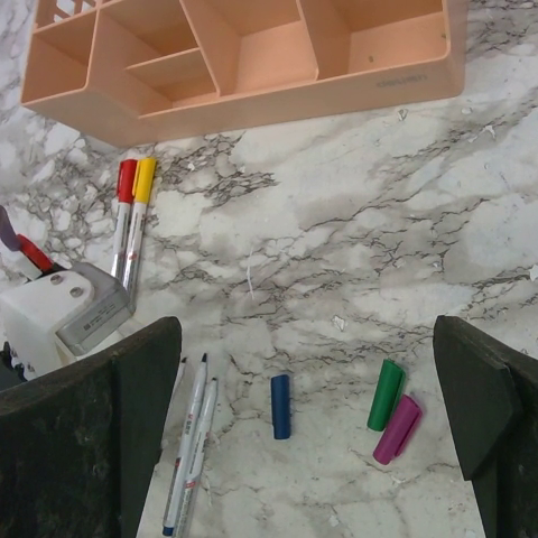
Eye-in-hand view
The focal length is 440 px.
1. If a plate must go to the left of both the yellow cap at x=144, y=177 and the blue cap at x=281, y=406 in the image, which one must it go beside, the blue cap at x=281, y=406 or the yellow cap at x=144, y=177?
the yellow cap
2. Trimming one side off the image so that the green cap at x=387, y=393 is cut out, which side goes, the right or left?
right
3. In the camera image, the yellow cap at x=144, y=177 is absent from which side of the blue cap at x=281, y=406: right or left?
right
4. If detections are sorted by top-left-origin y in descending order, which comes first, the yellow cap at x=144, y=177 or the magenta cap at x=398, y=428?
the magenta cap
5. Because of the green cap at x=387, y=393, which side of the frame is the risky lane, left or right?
right
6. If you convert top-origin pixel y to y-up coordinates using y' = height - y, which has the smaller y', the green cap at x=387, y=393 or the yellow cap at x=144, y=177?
the green cap
